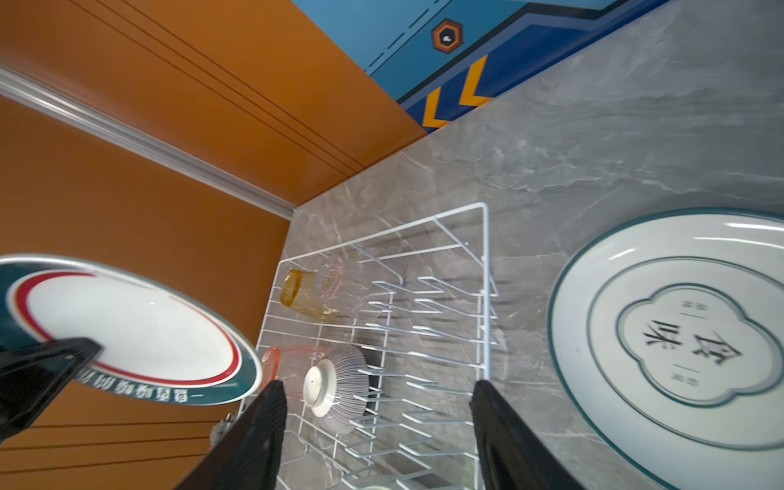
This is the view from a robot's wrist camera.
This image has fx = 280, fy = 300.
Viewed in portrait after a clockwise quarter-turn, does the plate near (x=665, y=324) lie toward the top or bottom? bottom
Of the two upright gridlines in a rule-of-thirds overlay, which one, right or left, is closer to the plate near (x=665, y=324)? right
